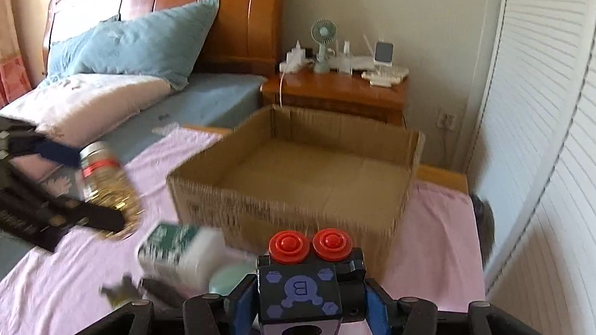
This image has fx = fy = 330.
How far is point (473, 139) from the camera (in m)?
1.226
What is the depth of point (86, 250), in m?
0.341
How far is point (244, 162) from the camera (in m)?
0.475
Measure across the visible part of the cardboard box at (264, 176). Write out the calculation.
Real size ≈ 27.3 cm
Opposite edges: (188, 160), (404, 206)
Size in the image = √((404 − 188)² + (206 − 160)²) = 221 px
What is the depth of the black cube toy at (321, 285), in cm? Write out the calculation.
Real size ≈ 4.2 cm
Opposite edges: (258, 289), (363, 284)
Size in the image = √((363 − 258)² + (289 − 284)²) = 105 px
Distance from the camera = focal length × real size / size in the image = 330 × 4.2 / 105 = 13.2 cm
